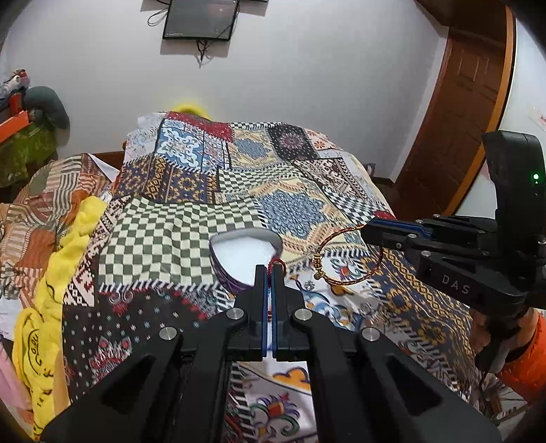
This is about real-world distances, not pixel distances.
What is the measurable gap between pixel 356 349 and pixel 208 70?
1429 millimetres

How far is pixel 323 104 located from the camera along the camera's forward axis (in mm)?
1397

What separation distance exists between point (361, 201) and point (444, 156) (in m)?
1.671

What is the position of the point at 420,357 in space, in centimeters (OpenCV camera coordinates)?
(15.7, 14.5, 15.4)

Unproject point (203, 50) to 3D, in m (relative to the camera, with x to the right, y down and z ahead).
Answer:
(-0.409, -1.011, 0.929)

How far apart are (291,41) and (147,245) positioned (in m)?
1.431

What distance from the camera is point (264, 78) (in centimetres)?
116.9

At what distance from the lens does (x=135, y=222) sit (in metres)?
0.294

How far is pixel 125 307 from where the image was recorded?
0.208 metres

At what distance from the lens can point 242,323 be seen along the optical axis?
7.6cm

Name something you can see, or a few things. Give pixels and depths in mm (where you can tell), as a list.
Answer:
- dark screen (199, 18)
- thin red cord bracelet (274, 261)
- heart-shaped box (245, 252): 288 mm
- wooden door (460, 107)
- patterned bedspread (186, 215): 348 mm

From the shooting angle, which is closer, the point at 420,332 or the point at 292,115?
the point at 420,332

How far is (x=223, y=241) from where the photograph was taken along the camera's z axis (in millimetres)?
298

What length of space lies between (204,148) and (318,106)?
119.3cm

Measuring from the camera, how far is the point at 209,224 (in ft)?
1.132

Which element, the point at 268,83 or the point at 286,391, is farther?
the point at 268,83

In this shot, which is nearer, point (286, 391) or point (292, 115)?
point (286, 391)

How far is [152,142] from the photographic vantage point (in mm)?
462
